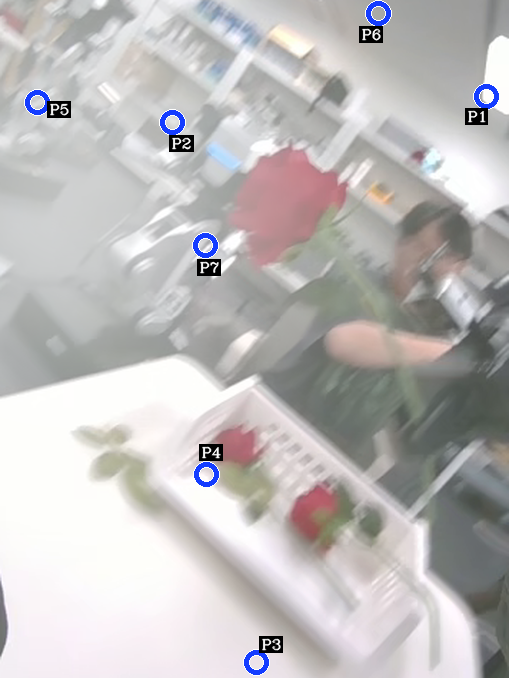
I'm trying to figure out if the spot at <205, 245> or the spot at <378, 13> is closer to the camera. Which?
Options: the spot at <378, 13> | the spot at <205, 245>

the spot at <205, 245>

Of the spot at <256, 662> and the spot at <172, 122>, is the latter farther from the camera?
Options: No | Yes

Yes

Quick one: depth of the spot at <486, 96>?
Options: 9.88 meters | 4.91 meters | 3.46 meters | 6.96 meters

4.91 meters

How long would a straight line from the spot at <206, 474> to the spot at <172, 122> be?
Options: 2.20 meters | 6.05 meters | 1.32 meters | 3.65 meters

6.05 meters

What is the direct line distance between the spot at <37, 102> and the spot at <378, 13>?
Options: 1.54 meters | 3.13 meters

3.13 meters

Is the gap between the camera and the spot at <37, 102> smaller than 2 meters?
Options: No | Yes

No

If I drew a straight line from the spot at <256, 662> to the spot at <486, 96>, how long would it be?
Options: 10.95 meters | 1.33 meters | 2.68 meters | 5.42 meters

5.42 meters

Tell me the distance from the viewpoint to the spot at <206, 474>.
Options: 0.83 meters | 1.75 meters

0.83 meters

